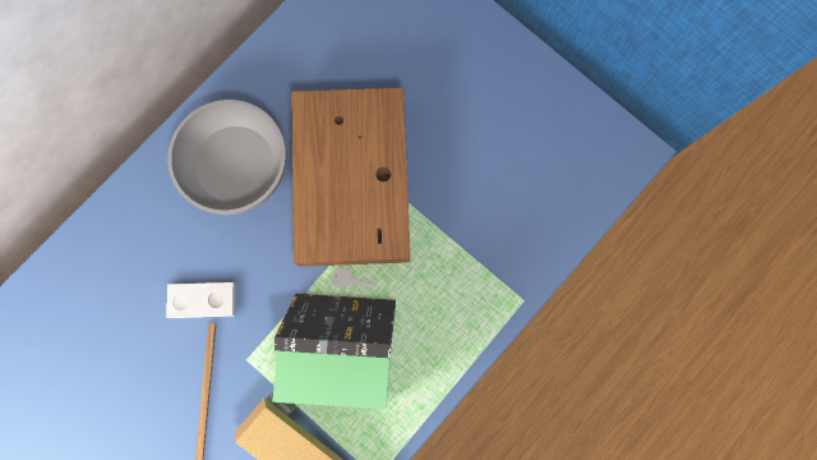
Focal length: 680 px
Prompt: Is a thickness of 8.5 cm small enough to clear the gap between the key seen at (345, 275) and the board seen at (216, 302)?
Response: yes

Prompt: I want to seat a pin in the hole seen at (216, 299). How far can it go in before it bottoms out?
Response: roughly 0.6 cm

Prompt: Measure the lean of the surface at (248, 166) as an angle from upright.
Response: roughly 90 degrees

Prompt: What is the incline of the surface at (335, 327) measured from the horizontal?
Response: roughly 64 degrees

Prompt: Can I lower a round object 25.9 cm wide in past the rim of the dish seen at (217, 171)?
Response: no

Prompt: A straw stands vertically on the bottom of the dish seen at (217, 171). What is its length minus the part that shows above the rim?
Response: roughly 4.0 cm

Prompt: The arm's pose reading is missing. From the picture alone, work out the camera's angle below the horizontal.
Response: roughly 81 degrees

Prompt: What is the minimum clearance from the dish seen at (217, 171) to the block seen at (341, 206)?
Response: roughly 0.9 cm

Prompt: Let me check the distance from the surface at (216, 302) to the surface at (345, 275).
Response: roughly 16.5 cm

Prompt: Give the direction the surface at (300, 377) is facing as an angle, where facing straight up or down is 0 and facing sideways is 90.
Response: roughly 0 degrees

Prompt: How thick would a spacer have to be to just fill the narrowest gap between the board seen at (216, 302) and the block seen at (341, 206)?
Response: roughly 8.3 cm

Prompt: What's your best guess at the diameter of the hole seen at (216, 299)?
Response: roughly 2.1 cm

